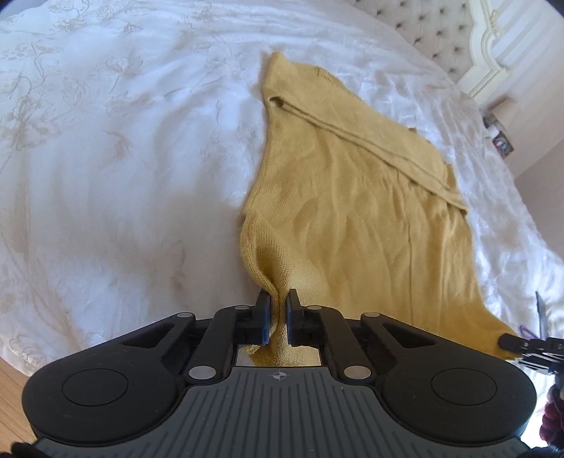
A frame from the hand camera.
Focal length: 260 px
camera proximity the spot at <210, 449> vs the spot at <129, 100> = spot at <210, 449>
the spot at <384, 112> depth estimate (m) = 0.451
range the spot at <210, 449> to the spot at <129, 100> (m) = 0.285
